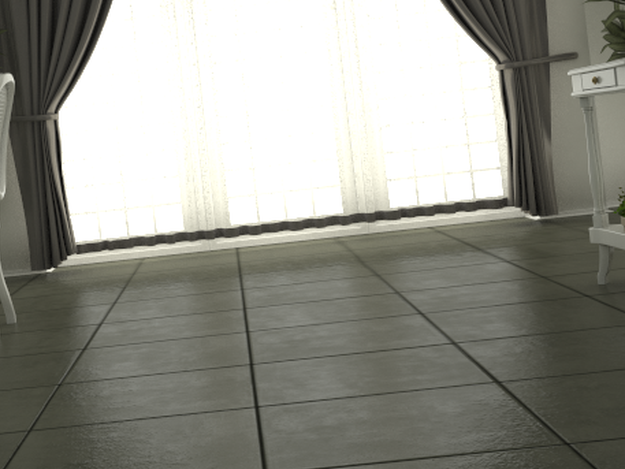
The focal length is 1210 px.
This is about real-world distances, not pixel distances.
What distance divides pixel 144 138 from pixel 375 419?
4512 millimetres

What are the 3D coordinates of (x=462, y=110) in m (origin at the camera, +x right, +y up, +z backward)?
(0.89, 0.74, -7.26)

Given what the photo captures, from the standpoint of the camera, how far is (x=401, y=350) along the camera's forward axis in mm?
3707

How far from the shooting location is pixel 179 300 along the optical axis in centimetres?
536

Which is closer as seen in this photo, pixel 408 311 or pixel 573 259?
pixel 408 311

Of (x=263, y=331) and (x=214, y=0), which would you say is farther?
(x=214, y=0)

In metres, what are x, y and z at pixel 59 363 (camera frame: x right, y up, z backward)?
(-0.85, -0.43, -4.05)

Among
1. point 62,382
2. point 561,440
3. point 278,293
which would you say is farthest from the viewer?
point 278,293

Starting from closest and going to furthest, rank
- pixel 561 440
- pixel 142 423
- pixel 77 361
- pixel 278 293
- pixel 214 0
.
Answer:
pixel 561 440 → pixel 142 423 → pixel 77 361 → pixel 278 293 → pixel 214 0

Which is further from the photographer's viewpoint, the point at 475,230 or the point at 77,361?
the point at 475,230

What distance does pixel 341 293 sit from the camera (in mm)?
5079

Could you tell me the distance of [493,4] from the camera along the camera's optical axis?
23.2 ft

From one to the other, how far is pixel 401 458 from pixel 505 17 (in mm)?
4914

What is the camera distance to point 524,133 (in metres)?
7.05

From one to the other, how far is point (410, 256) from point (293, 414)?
3.22 meters

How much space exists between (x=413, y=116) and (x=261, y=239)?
1213mm

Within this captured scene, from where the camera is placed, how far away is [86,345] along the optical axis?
4.36 meters

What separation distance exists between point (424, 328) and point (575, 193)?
144 inches

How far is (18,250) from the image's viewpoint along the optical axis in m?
7.24

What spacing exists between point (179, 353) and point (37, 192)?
10.7 feet

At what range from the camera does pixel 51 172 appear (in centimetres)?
689

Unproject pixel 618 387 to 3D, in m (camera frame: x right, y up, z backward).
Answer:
(0.72, -0.36, -3.00)

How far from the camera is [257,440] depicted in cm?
279
